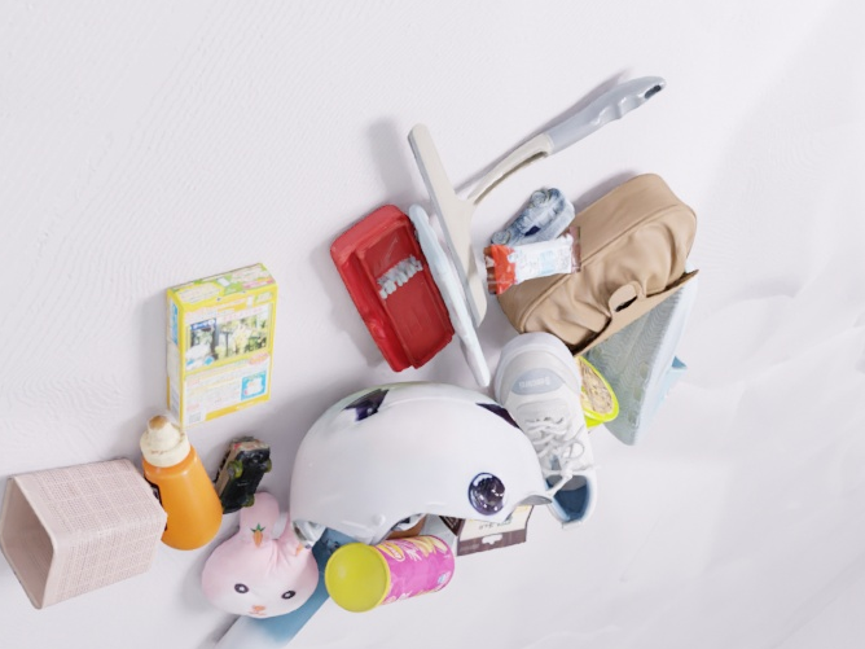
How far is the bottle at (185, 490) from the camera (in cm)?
106.4
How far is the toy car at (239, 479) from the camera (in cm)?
113.4
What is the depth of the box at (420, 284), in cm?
105.5
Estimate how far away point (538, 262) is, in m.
1.058
